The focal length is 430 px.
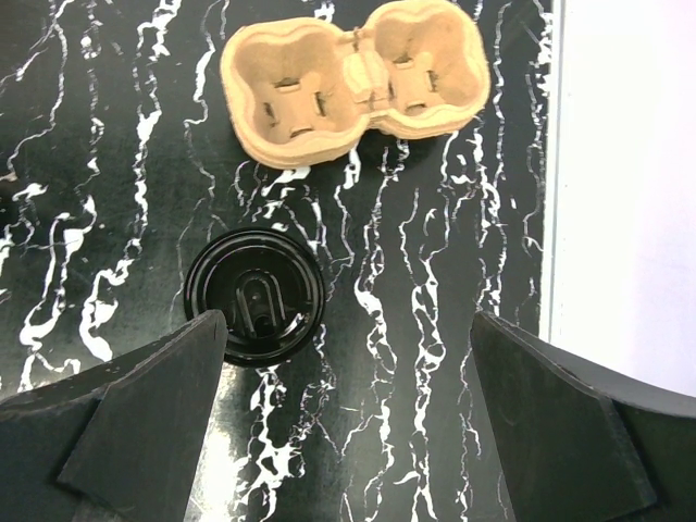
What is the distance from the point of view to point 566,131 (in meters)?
0.46

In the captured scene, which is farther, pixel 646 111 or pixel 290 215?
pixel 646 111

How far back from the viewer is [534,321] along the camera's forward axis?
42.1cm

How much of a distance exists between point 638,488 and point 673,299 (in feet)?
1.53

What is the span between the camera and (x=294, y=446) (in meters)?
0.36

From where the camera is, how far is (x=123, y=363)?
0.319 feet

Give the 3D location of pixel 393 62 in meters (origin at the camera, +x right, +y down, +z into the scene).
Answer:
(0.036, -0.181, 0.378)

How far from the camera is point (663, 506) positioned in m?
0.06

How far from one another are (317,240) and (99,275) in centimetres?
17.7

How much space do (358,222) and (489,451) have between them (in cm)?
24.7

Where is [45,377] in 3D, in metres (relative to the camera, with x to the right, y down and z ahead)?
(-0.232, 0.085, 0.318)

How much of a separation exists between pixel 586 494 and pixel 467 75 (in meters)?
0.35

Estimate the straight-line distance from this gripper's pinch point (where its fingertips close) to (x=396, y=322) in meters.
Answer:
0.24

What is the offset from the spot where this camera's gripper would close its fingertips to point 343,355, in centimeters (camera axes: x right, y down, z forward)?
(-0.6, 5.9, 22.4)

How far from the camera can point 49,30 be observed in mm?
344

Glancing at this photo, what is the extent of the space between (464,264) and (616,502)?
1.139 ft

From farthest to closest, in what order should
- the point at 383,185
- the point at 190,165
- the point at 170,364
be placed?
the point at 383,185 > the point at 190,165 > the point at 170,364

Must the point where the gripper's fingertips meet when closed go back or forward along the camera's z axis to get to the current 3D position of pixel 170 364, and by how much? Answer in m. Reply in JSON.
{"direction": "back", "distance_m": 0.045}

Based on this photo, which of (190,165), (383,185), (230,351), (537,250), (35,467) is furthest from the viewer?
(537,250)

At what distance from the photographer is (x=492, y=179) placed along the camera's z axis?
42.7 cm

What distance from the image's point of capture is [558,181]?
17.56 inches

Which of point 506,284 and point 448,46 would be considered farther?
point 506,284

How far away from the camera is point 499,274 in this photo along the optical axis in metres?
0.42

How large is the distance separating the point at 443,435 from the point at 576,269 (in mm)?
219

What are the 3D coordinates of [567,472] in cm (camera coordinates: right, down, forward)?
(4.3, 4.2, 8.5)

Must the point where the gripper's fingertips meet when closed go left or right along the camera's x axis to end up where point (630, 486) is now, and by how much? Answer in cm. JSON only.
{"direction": "right", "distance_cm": 4.5}

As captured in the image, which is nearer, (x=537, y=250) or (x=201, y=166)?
(x=201, y=166)
